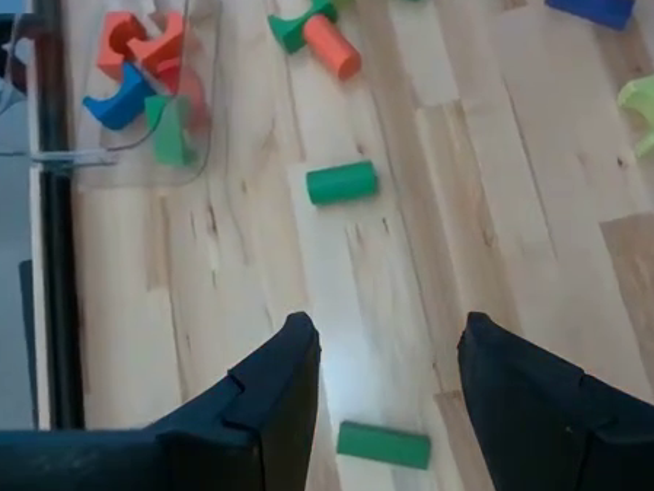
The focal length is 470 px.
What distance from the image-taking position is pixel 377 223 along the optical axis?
43.3 centimetres

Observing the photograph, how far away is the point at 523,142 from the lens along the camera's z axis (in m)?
0.427

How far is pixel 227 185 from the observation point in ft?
1.529

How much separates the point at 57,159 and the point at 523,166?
18.14 inches

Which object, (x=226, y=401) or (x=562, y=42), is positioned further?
(x=562, y=42)

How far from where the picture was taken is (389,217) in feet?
1.417

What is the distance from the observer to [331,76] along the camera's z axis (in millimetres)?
474

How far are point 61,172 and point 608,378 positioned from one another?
548mm

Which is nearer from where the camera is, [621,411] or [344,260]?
[621,411]

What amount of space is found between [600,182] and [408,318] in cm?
20.8

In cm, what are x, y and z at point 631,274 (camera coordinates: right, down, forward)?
(25.7, 2.4, 38.5)

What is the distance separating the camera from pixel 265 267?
0.441 metres

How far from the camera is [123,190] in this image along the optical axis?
0.485 metres

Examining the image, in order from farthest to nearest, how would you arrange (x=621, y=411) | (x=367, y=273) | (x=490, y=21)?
1. (x=490, y=21)
2. (x=367, y=273)
3. (x=621, y=411)

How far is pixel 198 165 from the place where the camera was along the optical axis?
476 millimetres

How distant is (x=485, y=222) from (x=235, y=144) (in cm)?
25.3

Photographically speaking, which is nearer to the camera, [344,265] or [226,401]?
[226,401]

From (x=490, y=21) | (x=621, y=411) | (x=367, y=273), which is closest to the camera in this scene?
(x=621, y=411)

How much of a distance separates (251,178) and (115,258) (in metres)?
0.155

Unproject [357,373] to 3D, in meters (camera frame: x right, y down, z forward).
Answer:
(0.027, 0.111, 0.406)

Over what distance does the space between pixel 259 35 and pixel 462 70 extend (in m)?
0.211

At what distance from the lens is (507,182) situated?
421mm

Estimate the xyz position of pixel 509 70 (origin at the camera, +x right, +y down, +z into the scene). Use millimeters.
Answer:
(173, -166, 444)
